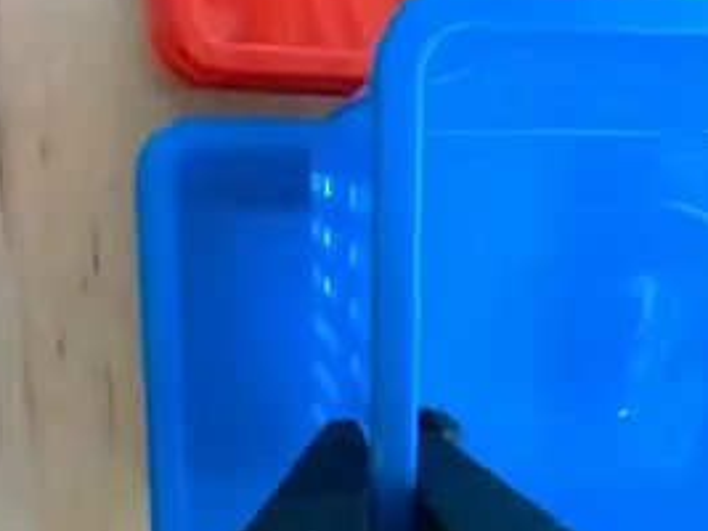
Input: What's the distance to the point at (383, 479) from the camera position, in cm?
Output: 8.4 cm.
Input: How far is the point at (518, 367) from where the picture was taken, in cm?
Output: 18.5 cm.
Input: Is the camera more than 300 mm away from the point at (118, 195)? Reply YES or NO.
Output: NO.
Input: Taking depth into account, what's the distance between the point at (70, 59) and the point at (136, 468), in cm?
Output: 12.5 cm.
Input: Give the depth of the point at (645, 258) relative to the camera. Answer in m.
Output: 0.190 m.
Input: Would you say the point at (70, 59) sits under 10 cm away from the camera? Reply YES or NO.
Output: NO.
